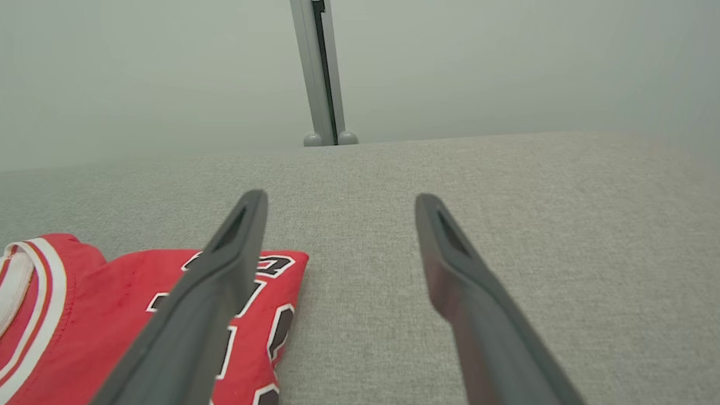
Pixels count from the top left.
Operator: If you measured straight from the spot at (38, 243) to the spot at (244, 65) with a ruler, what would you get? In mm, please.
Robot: 505 mm
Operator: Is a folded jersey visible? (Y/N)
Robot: Y
